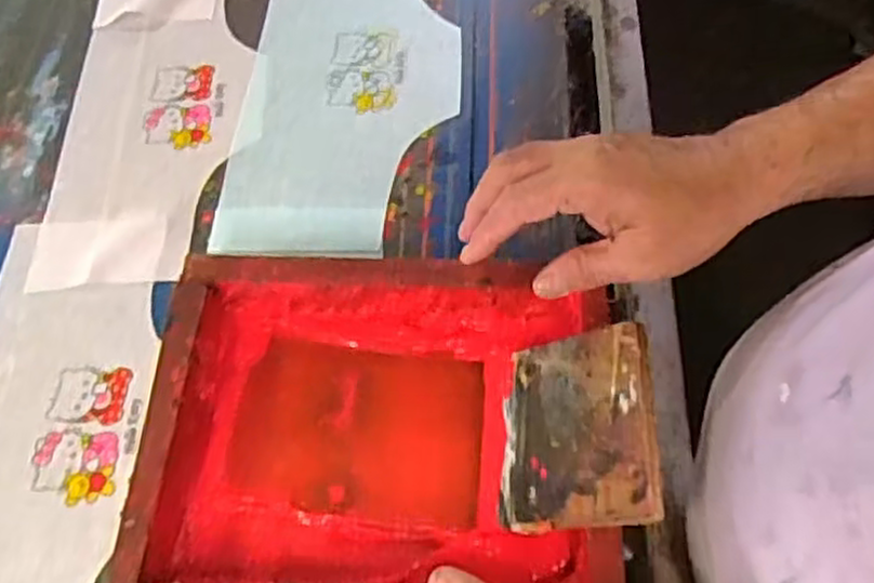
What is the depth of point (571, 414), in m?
0.437
